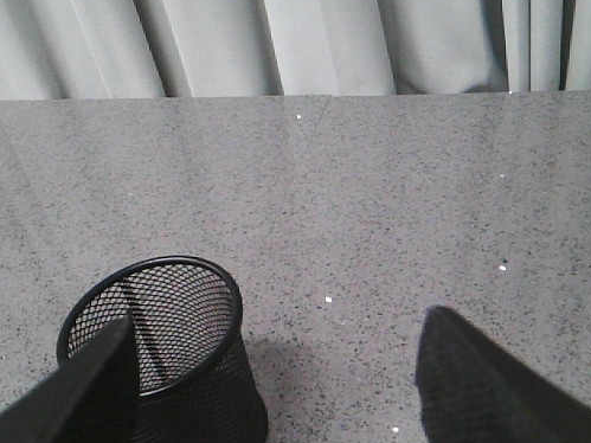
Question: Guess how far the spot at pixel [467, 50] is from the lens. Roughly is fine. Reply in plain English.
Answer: 60 centimetres from the camera.

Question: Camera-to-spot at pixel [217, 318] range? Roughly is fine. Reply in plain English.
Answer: Roughly 33 centimetres.

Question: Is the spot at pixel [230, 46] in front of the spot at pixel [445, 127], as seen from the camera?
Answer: No.

